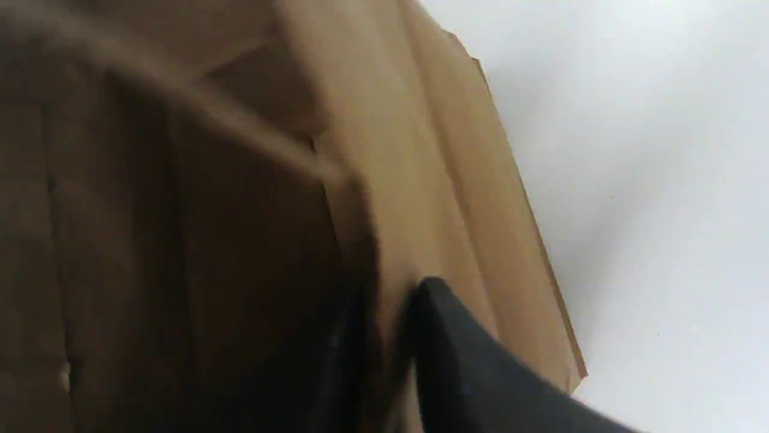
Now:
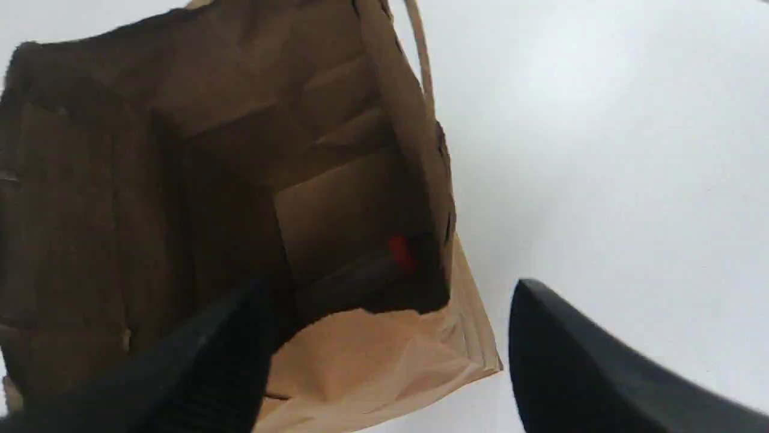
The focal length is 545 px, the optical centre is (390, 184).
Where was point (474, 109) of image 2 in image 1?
[533, 19]
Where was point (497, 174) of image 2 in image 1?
[569, 106]
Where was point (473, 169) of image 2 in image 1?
[535, 103]
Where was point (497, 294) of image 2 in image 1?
[576, 267]
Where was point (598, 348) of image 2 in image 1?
on the gripper
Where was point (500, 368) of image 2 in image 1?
[583, 364]
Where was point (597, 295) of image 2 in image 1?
[718, 265]
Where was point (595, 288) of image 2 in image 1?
[715, 256]
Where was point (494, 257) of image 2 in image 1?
[569, 218]
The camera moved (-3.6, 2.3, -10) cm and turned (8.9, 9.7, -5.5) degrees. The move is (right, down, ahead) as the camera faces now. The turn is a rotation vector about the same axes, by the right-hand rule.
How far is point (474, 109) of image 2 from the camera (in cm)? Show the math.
Same point in image 1: (533, 19)
Lens distortion: small
Corrected for the turn = (533, 19) rotated by (-8.9, -9.7, 5.5) degrees = (445, 121)
Disparity in x = 445 - 474 = -29 px
Pixels from centre = 445 - 390 = 55 px
Depth = (focal length · move right - pixels from centre · move ahead) / disparity = (545 · (-3.6) - 55 · (-10)) / (-29) = (-1962 - (-550)) / (-29) = -1412 / (-29) = 48.7 cm
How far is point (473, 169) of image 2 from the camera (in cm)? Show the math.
Same point in image 1: (535, 103)
Lens distortion: small
Corrected for the turn = (535, 103) rotated by (-8.9, -9.7, 5.5) degrees = (441, 199)
Disparity in x = 441 - 473 = -32 px
Pixels from centre = 441 - 390 = 51 px
Depth = (focal length · move right - pixels from centre · move ahead) / disparity = (545 · (-3.6) - 51 · (-10)) / (-32) = (-1962 - (-510)) / (-32) = -1452 / (-32) = 45.4 cm
